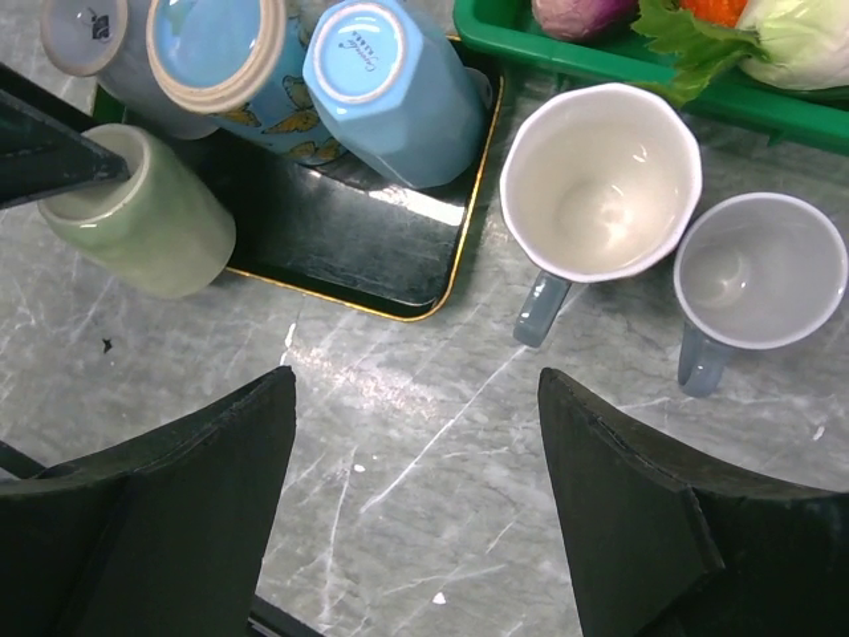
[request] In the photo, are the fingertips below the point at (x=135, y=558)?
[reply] No.
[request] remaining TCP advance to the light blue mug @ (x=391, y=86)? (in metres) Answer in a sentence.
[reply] To be level with the light blue mug @ (x=391, y=86), the gripper must still advance 0.154 metres.
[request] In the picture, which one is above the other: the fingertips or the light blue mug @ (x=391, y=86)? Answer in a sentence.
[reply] The light blue mug @ (x=391, y=86) appears above the fingertips in the picture.
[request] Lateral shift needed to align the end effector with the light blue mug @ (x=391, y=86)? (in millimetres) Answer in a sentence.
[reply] Seen from the wrist camera, the light blue mug @ (x=391, y=86) is offset from the fingertips by 16 millimetres to the left.
